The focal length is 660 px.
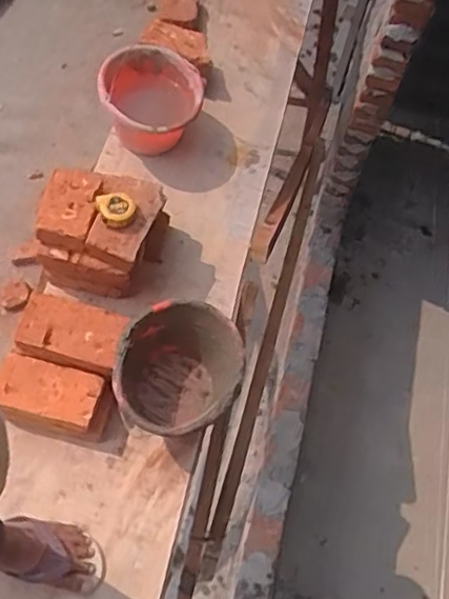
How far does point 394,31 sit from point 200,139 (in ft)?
2.224

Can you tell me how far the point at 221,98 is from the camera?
1.676 metres

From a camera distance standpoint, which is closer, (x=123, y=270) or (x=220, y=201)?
(x=123, y=270)

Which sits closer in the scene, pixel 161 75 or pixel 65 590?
pixel 65 590

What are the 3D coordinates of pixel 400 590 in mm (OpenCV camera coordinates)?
(588, 970, 2341)

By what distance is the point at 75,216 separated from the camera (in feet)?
4.083

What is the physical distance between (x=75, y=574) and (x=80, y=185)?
69.5 cm

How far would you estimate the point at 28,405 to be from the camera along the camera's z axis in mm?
1216

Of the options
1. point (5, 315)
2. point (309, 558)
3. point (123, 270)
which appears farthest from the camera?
point (5, 315)

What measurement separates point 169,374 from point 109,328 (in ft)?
0.619

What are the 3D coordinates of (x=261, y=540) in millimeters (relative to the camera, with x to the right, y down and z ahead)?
(112, 738, 2115)

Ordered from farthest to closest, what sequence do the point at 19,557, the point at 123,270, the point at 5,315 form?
the point at 5,315
the point at 123,270
the point at 19,557

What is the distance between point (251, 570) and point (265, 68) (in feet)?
4.814

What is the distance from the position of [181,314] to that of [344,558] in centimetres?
149.9

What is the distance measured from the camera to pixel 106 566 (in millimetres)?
1192

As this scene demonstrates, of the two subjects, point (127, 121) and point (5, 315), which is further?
point (5, 315)

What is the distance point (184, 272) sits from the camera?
147.8 centimetres

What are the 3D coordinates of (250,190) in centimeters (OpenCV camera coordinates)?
(6.3, -26.4, 158.3)

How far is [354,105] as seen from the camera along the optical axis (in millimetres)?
2161

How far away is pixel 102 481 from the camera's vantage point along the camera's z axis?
1.257 m

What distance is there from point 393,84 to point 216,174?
2.466ft

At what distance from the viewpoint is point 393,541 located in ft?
7.939

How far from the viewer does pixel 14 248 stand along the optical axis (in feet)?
9.111
